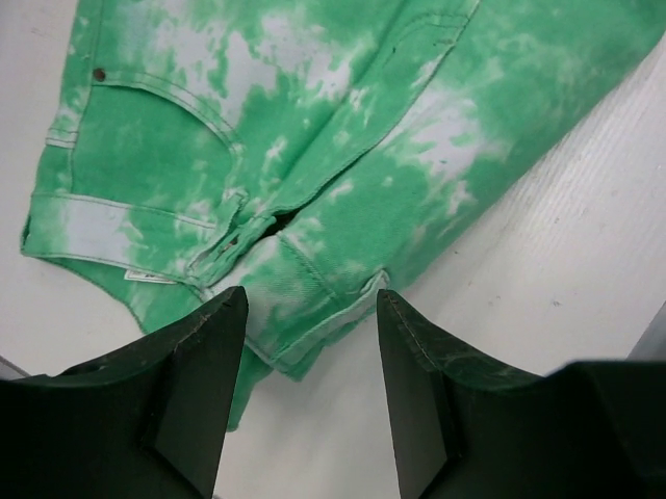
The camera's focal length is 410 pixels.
Kindly provide the distance between the spot at pixel (424,128) and the spot at pixel (511,103).
(A) 3.8 centimeters
(B) 7.8 centimeters
Answer: (A) 3.8 centimeters
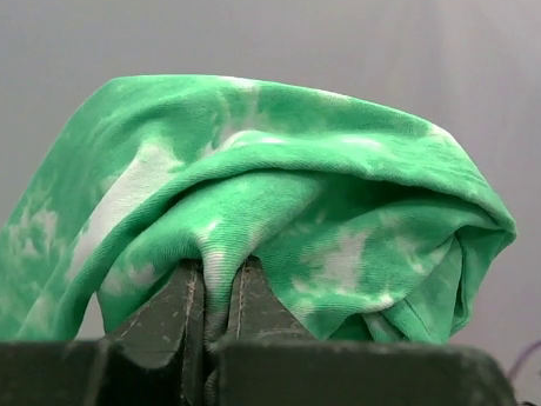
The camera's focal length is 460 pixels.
Kindly provide the distance between the spot at pixel (220,95) and the spot at pixel (355,247).
(A) 6.8 centimeters
(B) 10.1 centimeters
(C) 14.9 centimeters
(D) 4.6 centimeters
Answer: (A) 6.8 centimeters
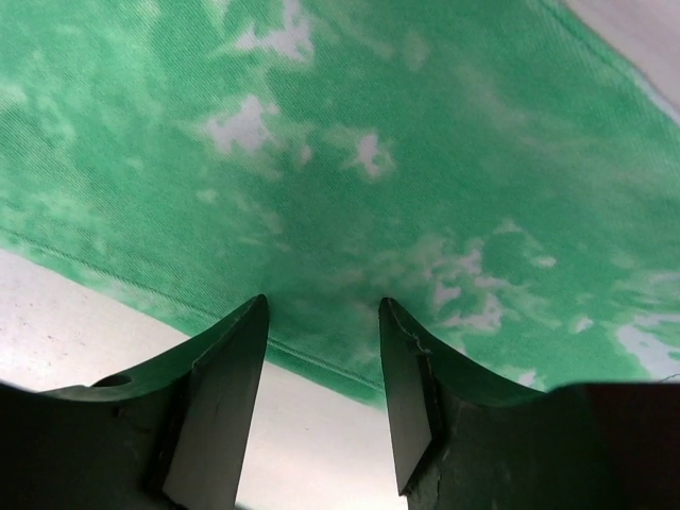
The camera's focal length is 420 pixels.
Kindly provide the distance between the spot at pixel (491,295) and the spot at pixel (298,338).
(A) 3.4 centimeters
(B) 15.1 centimeters
(C) 7.1 centimeters
Answer: (C) 7.1 centimeters
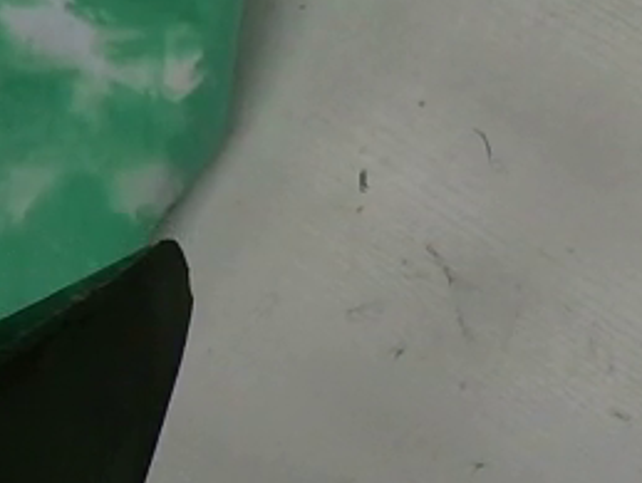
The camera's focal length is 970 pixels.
Kindly provide the distance between the spot at pixel (78,429) and the spot at pixel (291,476).
(A) 18.4 centimeters
(B) 26.8 centimeters
(C) 12.6 centimeters
Answer: (B) 26.8 centimeters
